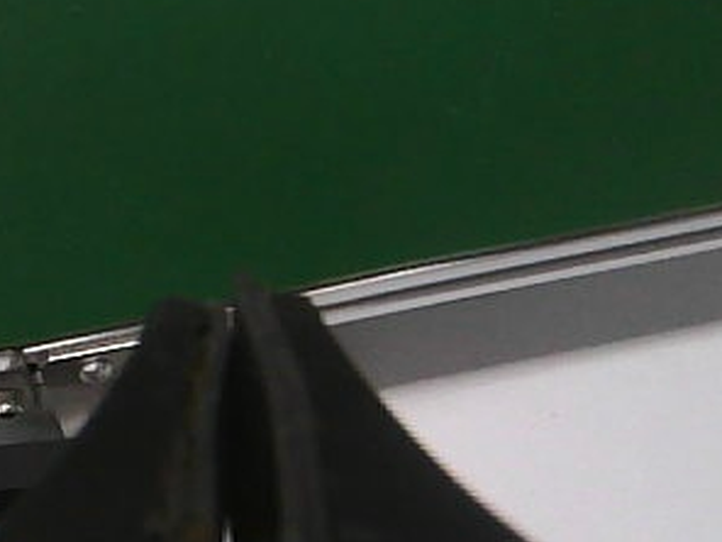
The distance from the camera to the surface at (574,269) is 11.8 in.
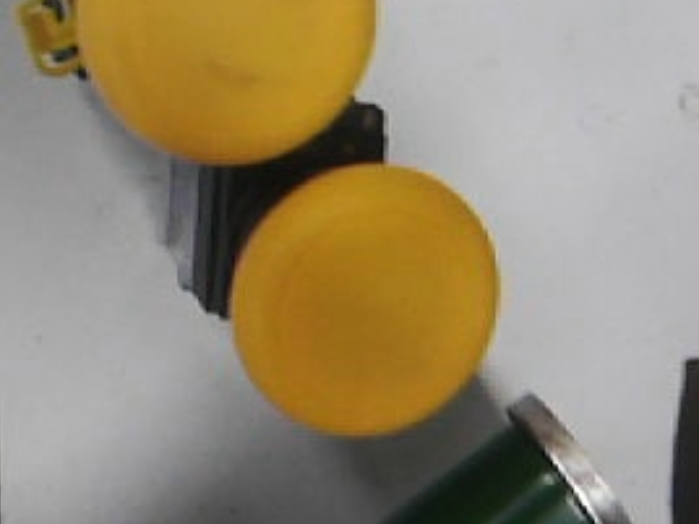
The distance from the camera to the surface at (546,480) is 8.1 in.
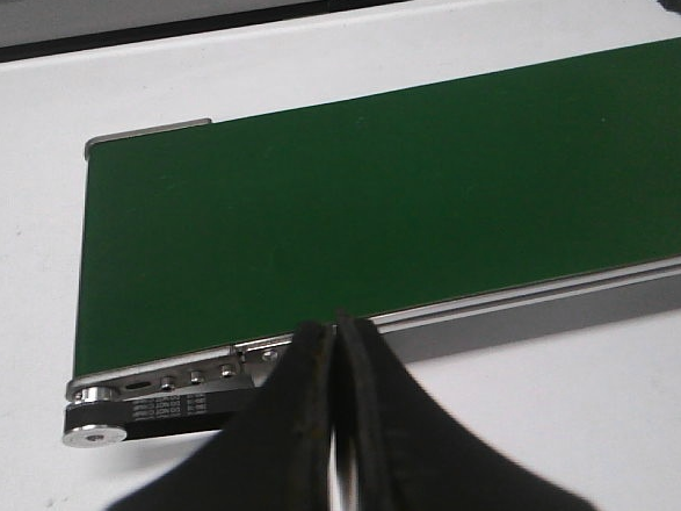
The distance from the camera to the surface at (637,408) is 12.6 in.
